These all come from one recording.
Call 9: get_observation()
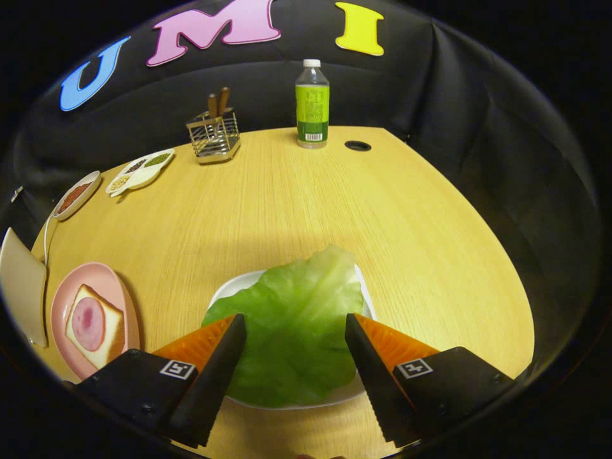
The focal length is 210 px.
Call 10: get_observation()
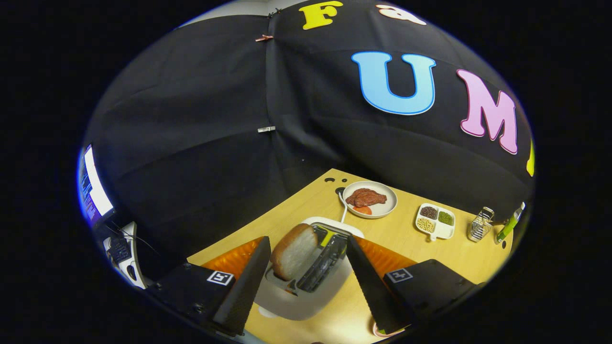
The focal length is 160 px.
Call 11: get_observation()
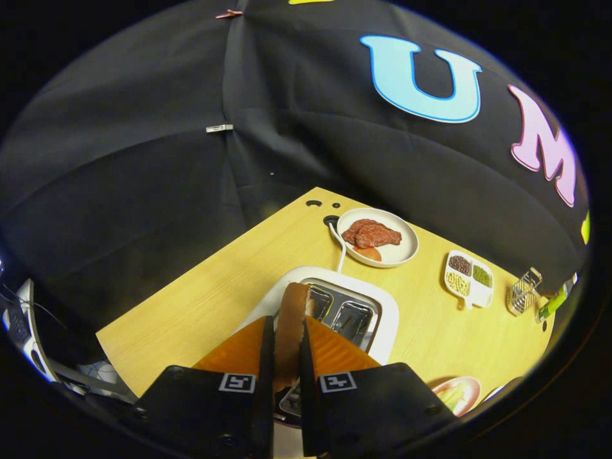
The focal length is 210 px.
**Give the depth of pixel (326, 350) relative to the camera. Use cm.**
9.3 centimetres.

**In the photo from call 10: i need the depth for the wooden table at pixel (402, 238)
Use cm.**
35.9 centimetres.

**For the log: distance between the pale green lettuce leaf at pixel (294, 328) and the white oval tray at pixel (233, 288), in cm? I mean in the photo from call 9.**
6.7 centimetres.

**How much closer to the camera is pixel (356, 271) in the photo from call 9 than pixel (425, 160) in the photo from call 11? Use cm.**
30.3 centimetres.

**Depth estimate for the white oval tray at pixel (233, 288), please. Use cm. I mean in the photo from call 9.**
16.5 centimetres.

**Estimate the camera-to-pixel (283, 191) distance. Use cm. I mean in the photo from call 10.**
104.0 centimetres.

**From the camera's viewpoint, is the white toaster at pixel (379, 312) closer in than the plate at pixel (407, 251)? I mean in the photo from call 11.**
Yes.

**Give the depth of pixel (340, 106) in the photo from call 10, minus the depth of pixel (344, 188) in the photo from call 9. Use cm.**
33.9 centimetres.

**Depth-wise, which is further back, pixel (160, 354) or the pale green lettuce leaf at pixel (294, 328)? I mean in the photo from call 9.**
The pale green lettuce leaf at pixel (294, 328).

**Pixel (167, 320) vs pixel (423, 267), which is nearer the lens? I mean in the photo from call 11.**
Pixel (167, 320).

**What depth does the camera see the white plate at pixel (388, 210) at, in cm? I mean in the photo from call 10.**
47.4 centimetres.

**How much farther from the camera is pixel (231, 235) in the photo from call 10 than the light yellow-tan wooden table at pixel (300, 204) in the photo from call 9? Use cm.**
14.8 centimetres.

